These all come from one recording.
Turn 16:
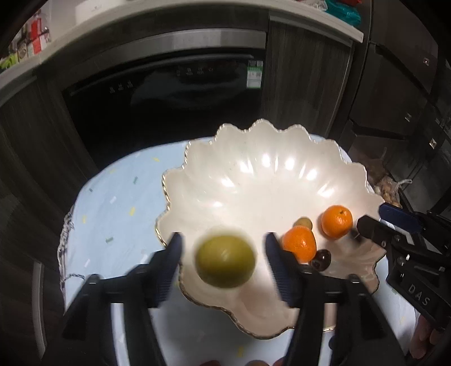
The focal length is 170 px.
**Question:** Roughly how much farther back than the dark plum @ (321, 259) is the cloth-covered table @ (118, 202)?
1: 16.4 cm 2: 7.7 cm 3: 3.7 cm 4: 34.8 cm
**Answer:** 2: 7.7 cm

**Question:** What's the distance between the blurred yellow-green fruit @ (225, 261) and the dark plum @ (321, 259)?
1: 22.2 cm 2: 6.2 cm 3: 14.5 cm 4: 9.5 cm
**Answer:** 3: 14.5 cm

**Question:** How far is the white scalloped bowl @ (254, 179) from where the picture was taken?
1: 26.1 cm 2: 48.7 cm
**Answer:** 1: 26.1 cm

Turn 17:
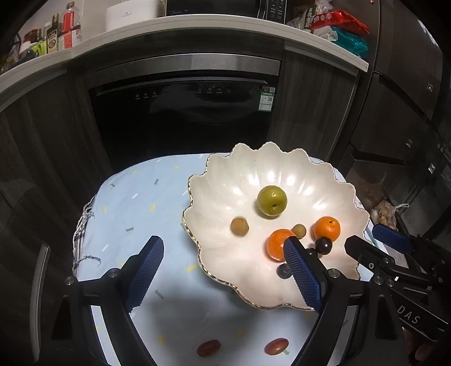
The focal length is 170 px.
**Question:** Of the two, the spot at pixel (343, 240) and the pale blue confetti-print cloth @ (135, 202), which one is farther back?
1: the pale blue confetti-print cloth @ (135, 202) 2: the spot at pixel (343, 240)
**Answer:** 1: the pale blue confetti-print cloth @ (135, 202)

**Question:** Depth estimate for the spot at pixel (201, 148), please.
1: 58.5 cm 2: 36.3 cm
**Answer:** 1: 58.5 cm

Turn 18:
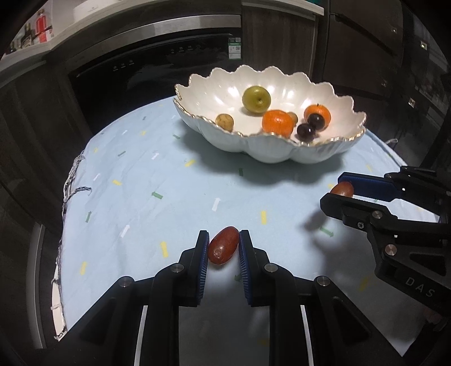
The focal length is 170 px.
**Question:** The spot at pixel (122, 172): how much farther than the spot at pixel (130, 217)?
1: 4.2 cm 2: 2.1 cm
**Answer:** 1: 4.2 cm

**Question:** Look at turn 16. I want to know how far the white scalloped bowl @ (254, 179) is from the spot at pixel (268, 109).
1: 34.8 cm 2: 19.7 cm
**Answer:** 1: 34.8 cm

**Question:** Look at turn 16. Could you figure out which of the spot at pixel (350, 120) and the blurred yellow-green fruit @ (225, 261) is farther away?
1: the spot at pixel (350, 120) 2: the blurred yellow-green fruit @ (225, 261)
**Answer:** 1: the spot at pixel (350, 120)

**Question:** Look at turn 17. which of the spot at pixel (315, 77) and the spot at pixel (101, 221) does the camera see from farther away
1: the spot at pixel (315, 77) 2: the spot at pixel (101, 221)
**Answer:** 1: the spot at pixel (315, 77)

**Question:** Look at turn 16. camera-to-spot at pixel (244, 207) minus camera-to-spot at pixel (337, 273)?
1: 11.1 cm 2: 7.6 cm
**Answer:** 2: 7.6 cm

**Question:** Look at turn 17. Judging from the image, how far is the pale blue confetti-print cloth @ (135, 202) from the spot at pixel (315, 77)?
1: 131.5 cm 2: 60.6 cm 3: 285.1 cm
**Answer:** 2: 60.6 cm

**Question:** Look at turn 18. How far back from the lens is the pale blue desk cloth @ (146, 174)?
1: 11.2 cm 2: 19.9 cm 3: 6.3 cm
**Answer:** 2: 19.9 cm

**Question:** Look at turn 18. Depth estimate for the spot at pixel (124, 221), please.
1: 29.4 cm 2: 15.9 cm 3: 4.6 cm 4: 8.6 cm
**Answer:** 2: 15.9 cm

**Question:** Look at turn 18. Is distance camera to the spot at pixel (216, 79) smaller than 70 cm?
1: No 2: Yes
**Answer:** 2: Yes

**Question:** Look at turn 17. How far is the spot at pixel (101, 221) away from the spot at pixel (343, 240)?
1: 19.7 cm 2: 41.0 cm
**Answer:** 2: 41.0 cm

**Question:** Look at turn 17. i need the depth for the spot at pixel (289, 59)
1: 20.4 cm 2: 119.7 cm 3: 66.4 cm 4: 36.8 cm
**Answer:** 4: 36.8 cm

